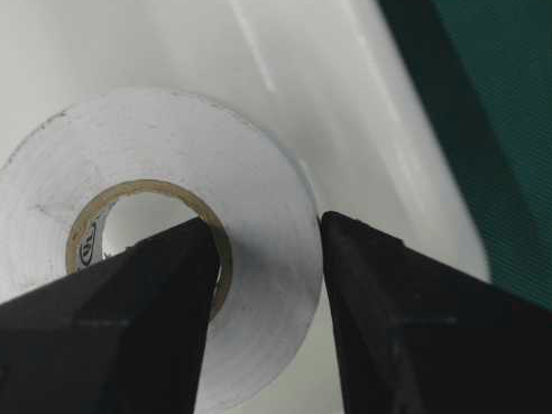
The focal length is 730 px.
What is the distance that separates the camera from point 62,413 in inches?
3.08

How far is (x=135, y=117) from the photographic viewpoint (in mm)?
148

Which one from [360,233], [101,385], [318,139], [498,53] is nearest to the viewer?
[101,385]

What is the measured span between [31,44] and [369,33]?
95 millimetres

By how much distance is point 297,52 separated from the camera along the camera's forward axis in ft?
0.656

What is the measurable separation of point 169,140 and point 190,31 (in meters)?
0.074

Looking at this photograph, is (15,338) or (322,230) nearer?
(15,338)

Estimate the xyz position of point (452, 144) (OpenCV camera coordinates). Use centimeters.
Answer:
(5.4, -1.9, 22.4)

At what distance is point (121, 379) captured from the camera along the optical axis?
89mm

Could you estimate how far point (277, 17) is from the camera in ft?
0.664

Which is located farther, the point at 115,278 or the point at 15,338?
the point at 115,278

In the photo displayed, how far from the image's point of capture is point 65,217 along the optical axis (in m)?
0.149

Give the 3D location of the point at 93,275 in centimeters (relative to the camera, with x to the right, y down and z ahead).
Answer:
(-2.8, 1.0, 11.1)

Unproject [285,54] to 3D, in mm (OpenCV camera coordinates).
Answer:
(3, -43, 205)

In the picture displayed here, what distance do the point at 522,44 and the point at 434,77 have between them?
0.031 meters

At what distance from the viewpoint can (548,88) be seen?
0.754 feet

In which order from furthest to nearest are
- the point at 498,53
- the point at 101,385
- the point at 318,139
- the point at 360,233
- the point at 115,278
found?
the point at 498,53
the point at 318,139
the point at 360,233
the point at 115,278
the point at 101,385

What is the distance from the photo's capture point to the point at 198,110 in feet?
0.489

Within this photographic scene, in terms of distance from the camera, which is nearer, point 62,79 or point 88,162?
point 88,162

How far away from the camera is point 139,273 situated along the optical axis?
112 millimetres

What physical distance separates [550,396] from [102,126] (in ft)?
0.336

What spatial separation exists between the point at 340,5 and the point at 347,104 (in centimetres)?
2.6
